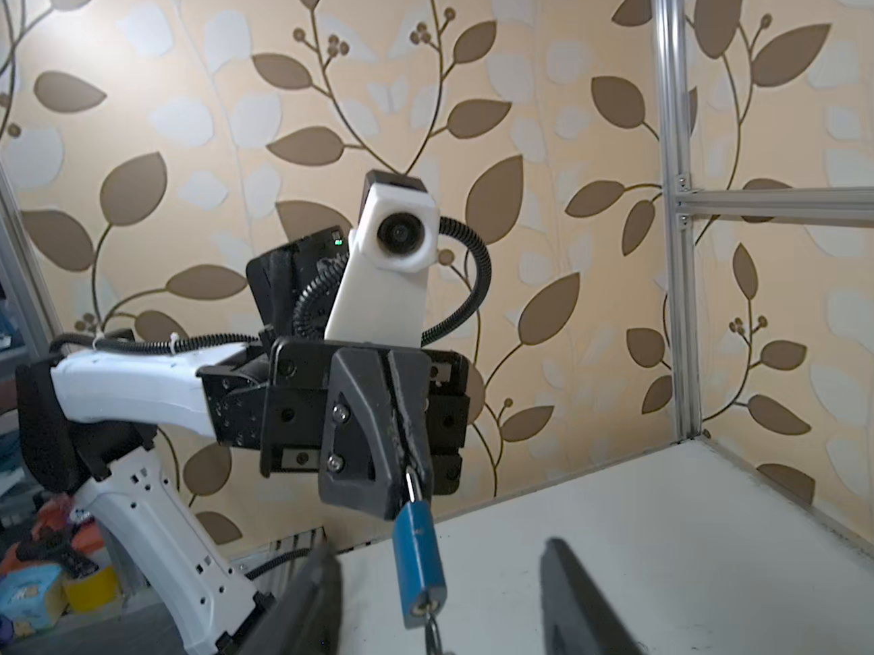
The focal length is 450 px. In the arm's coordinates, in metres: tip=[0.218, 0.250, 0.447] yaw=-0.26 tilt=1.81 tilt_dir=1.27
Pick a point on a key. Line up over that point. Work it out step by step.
Key: at (427, 605)
Spot straight below the gripper: below the picture
Gap right in the picture ~ -0.008 m
Gap up in the picture ~ 0.028 m
Picture right, in the arm's axes = (cos(yaw), sin(yaw)) = (cos(-0.26), sin(-0.26)) = (0.966, -0.257)
Picture up, in the arm's axes = (-sin(yaw), cos(yaw)) = (0.257, 0.966)
Move = gap right * picture right + gap up * picture up = -0.008 * (0.966, -0.257) + 0.028 * (0.257, 0.966) = (-0.001, 0.029) m
Target = tip + move = (0.218, 0.250) + (-0.001, 0.029) = (0.217, 0.279) m
Distance to move = sqrt((-0.001)**2 + 0.029**2) = 0.029 m
Lined up before the move (within 0.02 m)? 0.029 >= 0.02, so no
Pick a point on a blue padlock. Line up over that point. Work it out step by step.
Blue padlock: at (418, 563)
Spot straight below the gripper: below the picture
Gap right in the picture ~ -0.009 m
Gap up in the picture ~ 0.030 m
Picture right, in the arm's axes = (cos(yaw), sin(yaw)) = (cos(-0.26), sin(-0.26)) = (0.966, -0.257)
Picture up, in the arm's axes = (-sin(yaw), cos(yaw)) = (0.257, 0.966)
Move = gap right * picture right + gap up * picture up = -0.009 * (0.966, -0.257) + 0.030 * (0.257, 0.966) = (-0.001, 0.031) m
Target = tip + move = (0.218, 0.250) + (-0.001, 0.031) = (0.217, 0.281) m
Distance to move = sqrt((-0.001)**2 + 0.031**2) = 0.031 m
Lined up before the move (within 0.02 m)? 0.031 >= 0.02, so no
